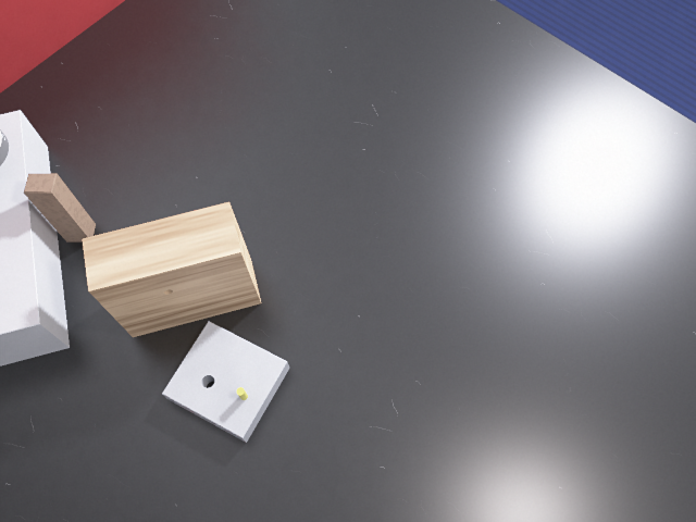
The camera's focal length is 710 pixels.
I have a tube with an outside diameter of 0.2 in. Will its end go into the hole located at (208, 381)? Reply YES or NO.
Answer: YES
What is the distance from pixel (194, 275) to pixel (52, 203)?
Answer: 5.0 in
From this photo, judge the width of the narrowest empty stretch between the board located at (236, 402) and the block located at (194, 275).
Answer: 0.4 in
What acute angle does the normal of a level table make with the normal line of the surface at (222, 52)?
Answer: 0 degrees
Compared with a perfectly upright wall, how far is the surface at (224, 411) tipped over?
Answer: 90 degrees
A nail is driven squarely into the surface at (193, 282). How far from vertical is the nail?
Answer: 90 degrees
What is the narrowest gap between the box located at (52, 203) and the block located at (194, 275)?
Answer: 2.1 in
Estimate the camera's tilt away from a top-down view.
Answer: 25 degrees
